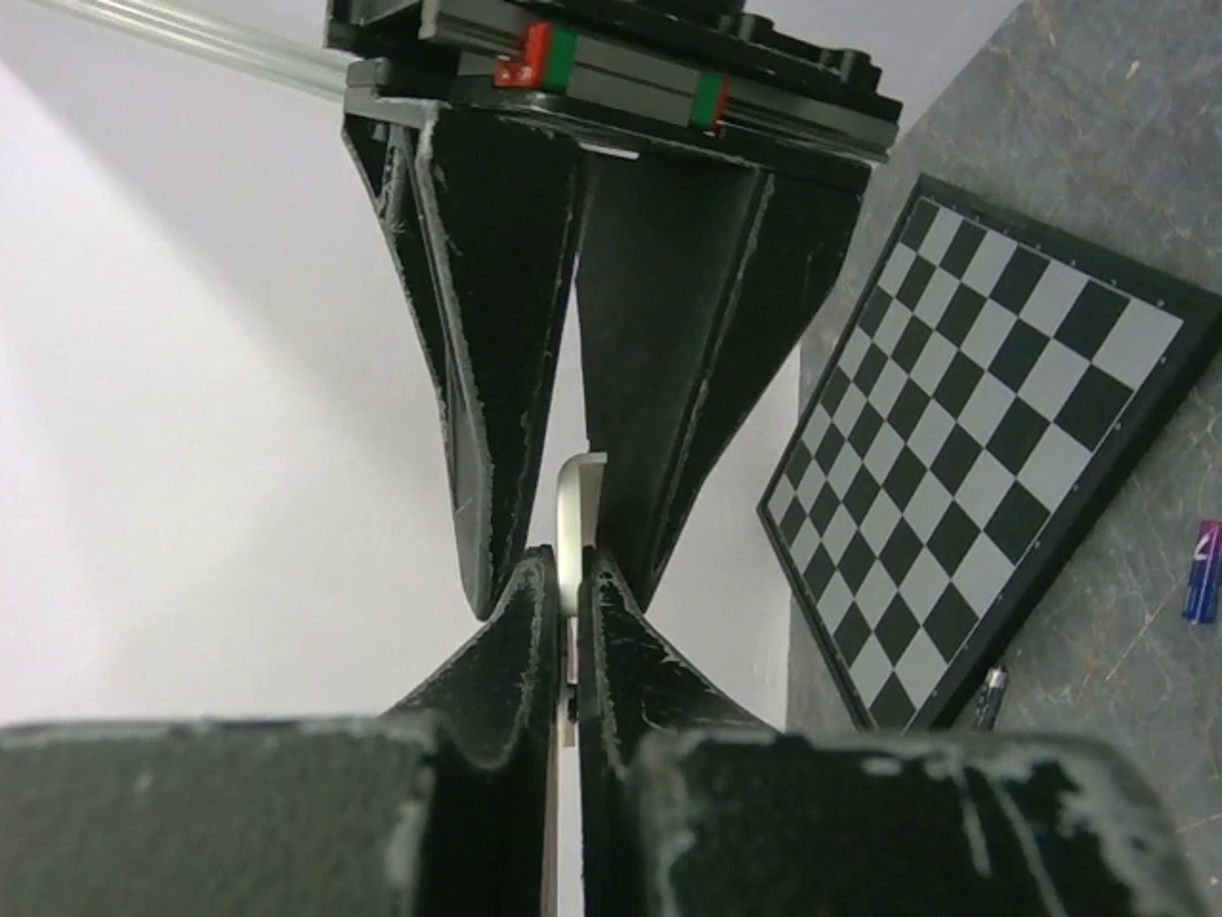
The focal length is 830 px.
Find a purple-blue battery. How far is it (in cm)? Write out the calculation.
Location: (1207, 570)
Edges: (1196, 624), (1217, 521)
Apparent size = √((1217 - 1196)² + (624 - 521)²) = 105 px
Real size ≈ 4.5 cm
Distance = focal length × real size / apparent size = 830 × 4.5 / 105 = 35.6 cm
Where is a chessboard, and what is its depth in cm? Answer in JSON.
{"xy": [984, 440], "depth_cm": 48.2}
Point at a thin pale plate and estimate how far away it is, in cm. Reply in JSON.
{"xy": [579, 512], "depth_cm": 13.7}
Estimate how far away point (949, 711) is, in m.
0.47
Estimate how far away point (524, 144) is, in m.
0.11
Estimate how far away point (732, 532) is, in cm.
74.9
